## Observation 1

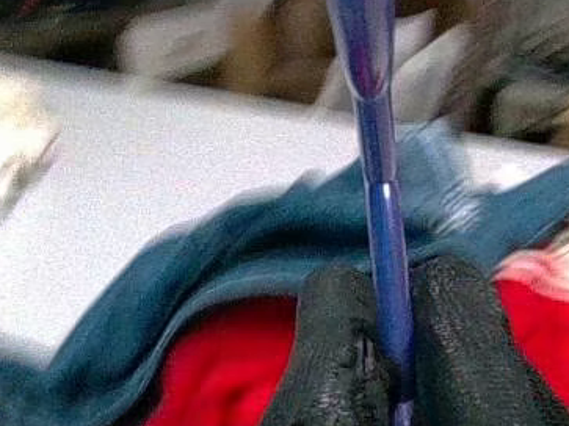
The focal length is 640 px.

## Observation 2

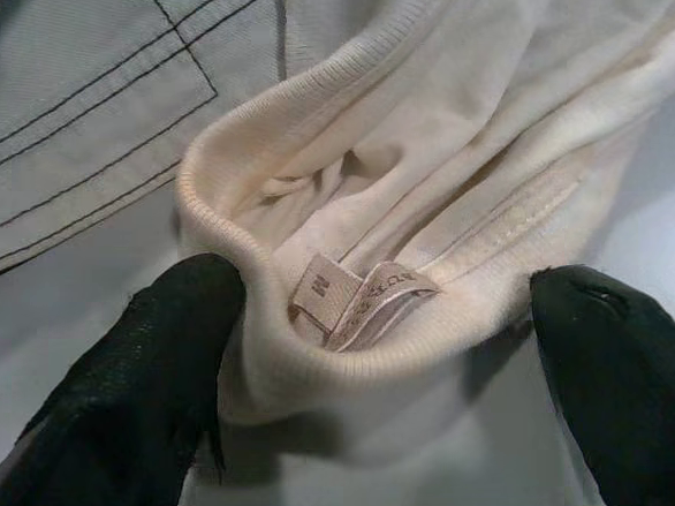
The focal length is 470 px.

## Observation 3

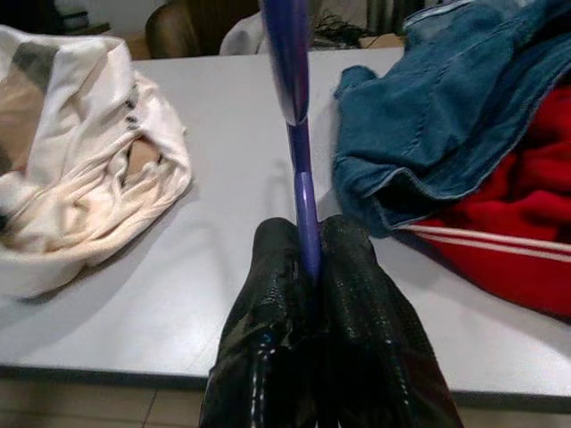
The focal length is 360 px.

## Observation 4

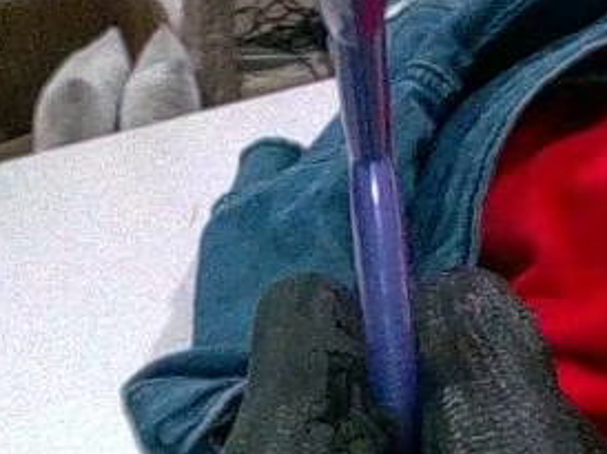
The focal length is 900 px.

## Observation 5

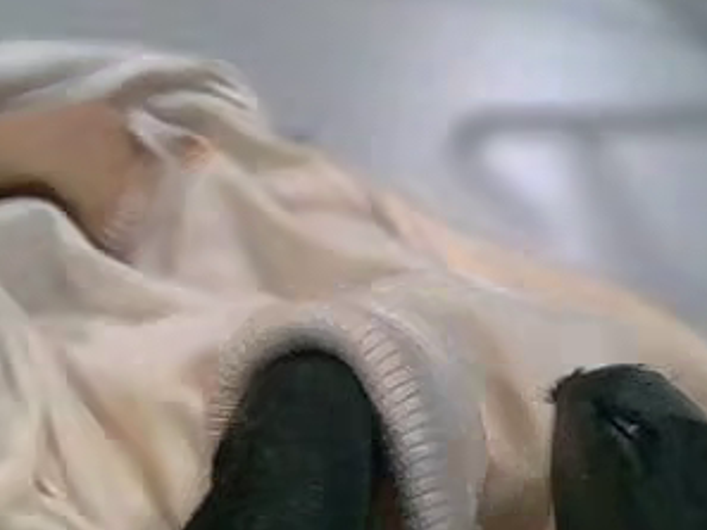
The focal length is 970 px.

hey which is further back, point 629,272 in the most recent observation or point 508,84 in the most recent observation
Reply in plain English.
Between point 629,272 in the most recent observation and point 508,84 in the most recent observation, the greater distance from the camera belongs to point 508,84 in the most recent observation.
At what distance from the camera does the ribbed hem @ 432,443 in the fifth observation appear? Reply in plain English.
Looking through the camera, the ribbed hem @ 432,443 in the fifth observation is about 0.086m away.
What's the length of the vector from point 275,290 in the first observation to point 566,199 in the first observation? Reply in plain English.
Point 275,290 in the first observation and point 566,199 in the first observation sit about 0.253m from each other.
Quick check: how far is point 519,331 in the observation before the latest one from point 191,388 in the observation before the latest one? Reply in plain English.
Measured point to point, point 519,331 in the observation before the latest one and point 191,388 in the observation before the latest one are 0.208m apart.
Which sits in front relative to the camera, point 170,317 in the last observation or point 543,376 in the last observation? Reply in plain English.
Of the two, point 170,317 in the last observation and point 543,376 in the last observation, the one nearest the camera is point 543,376 in the last observation.
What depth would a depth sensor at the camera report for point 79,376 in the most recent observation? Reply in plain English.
The z-distance from the camera to point 79,376 in the most recent observation is 0.155m.
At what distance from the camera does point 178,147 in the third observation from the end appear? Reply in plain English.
The camera depth at point 178,147 in the third observation from the end is 0.340m.
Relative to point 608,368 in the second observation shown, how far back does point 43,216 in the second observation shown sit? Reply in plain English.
From the camera, point 43,216 in the second observation shown is more distant than point 608,368 in the second observation shown by 0.042m.
